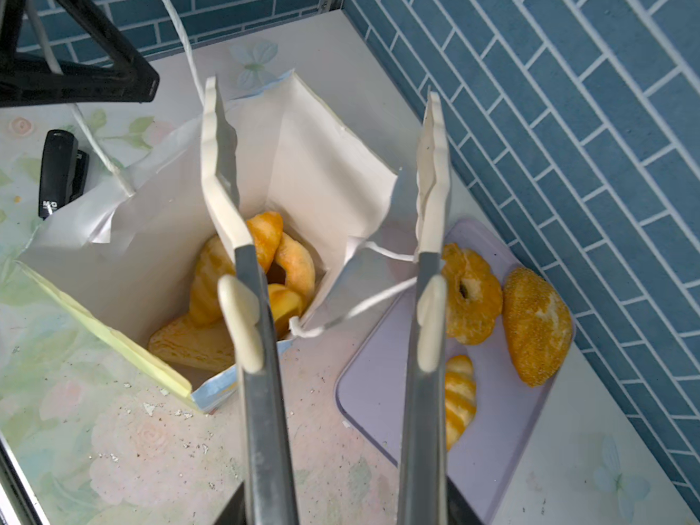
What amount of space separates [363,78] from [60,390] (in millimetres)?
632

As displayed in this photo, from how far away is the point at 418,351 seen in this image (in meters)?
0.08

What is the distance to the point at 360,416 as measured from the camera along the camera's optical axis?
463 mm

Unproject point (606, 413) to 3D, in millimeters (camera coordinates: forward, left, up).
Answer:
(578, -418, -232)

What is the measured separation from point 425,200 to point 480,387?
494 millimetres

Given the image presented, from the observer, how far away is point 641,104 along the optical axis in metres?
0.43

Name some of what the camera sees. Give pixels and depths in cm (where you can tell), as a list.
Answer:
- ring (469, 293)
- small croissant (463, 398): 48.2 cm
- seeded oval loaf (537, 324): 51.9 cm

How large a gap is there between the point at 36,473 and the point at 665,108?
0.76 m

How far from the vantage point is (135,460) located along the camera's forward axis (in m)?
0.37

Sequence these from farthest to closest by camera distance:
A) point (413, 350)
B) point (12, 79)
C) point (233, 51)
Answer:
1. point (233, 51)
2. point (12, 79)
3. point (413, 350)

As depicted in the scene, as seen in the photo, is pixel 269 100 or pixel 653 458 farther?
pixel 653 458

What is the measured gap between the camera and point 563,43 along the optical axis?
1.534 feet

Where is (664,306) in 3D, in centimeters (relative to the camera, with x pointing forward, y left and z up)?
(49.5, -42.7, -5.8)

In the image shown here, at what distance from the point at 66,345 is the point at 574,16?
2.282 feet

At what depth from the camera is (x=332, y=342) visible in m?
0.49

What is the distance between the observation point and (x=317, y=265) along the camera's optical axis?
41.5cm

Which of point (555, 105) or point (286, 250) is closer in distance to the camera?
point (286, 250)

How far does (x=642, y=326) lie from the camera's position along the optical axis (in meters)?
0.53
